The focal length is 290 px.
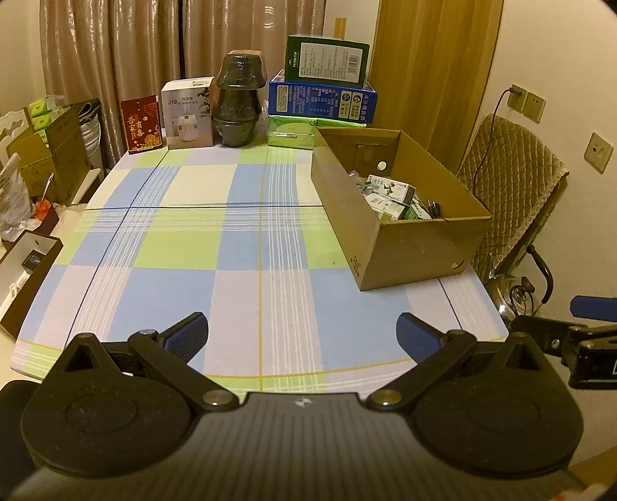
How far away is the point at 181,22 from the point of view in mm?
1161

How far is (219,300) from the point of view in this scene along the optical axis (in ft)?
1.297

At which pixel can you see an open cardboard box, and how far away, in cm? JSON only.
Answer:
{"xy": [401, 247], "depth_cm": 37.7}

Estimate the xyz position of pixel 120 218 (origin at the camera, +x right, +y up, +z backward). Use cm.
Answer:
(-37.6, 5.5, -51.0)

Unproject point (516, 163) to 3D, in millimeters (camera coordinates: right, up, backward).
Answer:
(701, 267, -726)

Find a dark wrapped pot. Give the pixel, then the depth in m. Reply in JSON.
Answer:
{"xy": [237, 100], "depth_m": 0.663}

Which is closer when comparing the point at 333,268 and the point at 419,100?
the point at 333,268

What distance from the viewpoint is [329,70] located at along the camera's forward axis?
24.62 inches

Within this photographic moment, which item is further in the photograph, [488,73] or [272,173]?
[488,73]

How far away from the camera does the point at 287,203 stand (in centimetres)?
58.5

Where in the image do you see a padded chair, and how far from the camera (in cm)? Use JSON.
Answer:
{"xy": [509, 185], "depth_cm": 76.2}

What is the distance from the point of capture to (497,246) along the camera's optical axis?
81.4 cm

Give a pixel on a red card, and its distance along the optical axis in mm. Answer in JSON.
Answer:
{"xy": [140, 125], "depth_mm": 654}

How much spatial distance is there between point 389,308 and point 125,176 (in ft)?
2.217

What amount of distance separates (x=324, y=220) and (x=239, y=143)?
1.222ft

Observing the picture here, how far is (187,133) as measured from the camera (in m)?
0.708

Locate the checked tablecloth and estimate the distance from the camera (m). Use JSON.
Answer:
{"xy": [239, 247], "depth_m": 0.481}

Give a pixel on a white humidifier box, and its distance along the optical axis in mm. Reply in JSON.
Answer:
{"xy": [188, 113], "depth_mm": 669}

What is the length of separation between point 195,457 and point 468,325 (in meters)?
0.452

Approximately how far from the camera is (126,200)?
55.3 cm

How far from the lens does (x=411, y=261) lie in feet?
1.322

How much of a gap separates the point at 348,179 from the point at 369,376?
279mm

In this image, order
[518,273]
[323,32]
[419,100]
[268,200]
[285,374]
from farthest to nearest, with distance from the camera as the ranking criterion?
[323,32] → [419,100] → [518,273] → [268,200] → [285,374]
